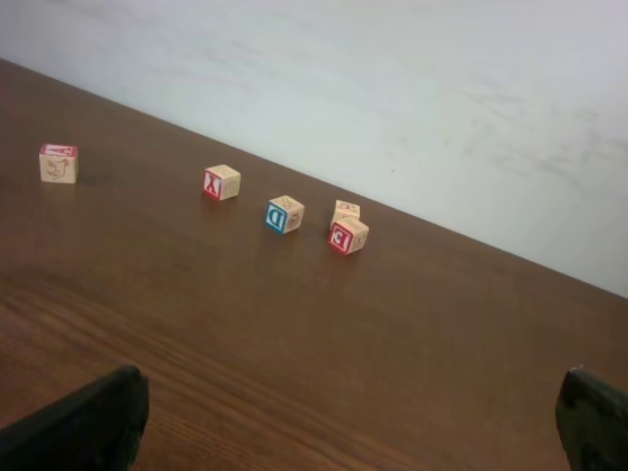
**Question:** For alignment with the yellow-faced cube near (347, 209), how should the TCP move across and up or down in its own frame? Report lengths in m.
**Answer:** Shift 0.007 m left and 0.115 m down.

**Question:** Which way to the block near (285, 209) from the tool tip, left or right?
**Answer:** I'm going with left.

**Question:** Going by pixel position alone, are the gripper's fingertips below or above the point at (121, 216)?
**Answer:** In the picture, the gripper's fingertips are below the point at (121, 216).

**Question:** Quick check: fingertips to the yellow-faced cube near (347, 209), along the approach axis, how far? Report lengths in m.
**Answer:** The yellow-faced cube near (347, 209): 0.406 m.

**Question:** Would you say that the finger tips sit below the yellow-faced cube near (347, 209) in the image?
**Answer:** Yes.

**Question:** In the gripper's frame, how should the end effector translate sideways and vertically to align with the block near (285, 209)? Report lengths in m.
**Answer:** It's 0.074 m left and 0.099 m down in the gripper's frame.

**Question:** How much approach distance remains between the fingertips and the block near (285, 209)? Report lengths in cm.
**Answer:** 36.5 cm from the fingertips.

